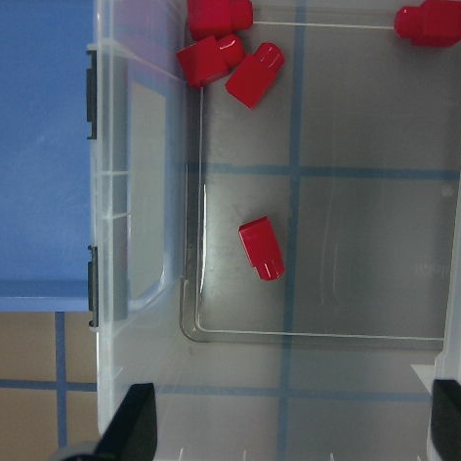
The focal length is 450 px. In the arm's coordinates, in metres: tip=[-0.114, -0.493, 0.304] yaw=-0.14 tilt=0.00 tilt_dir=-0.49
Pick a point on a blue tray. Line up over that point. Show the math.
Blue tray: at (15, 157)
Where the gripper would land: (270, 258)
Offset right in the picture ~ -0.248 m
Offset up in the picture ~ 0.098 m
Picture right, in the arm's axes = (cos(yaw), sin(yaw)) = (cos(-0.14), sin(-0.14)) = (0.990, -0.140)
Picture up, in the arm's axes = (-sin(yaw), cos(yaw)) = (0.140, 0.990)
Move = offset right * picture right + offset up * picture up = -0.248 * (0.990, -0.140) + 0.098 * (0.140, 0.990) = (-0.232, 0.132) m
Target = tip + move = (-0.114, -0.493) + (-0.232, 0.132) = (-0.346, -0.361) m
Distance to move = sqrt((-0.232)**2 + 0.132**2) = 0.267 m
Lined up to begin with (within 0.02 m)? 0.267 >= 0.02, so no
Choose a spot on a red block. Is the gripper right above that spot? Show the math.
Red block: at (434, 23)
Where the gripper would land: (270, 258)
Offset right in the picture ~ 0.144 m
Offset up in the picture ~ 0.204 m
Picture right, in the arm's axes = (cos(yaw), sin(yaw)) = (cos(-0.14), sin(-0.14)) = (0.990, -0.140)
Picture up, in the arm's axes = (-sin(yaw), cos(yaw)) = (0.140, 0.990)
Move = offset right * picture right + offset up * picture up = 0.144 * (0.990, -0.140) + 0.204 * (0.140, 0.990) = (0.171, 0.182) m
Target = tip + move = (-0.114, -0.493) + (0.171, 0.182) = (0.057, -0.311) m
Distance to move = sqrt(0.171**2 + 0.182**2) = 0.250 m
Lined up (within 0.02 m)? 0.250 >= 0.02, so no
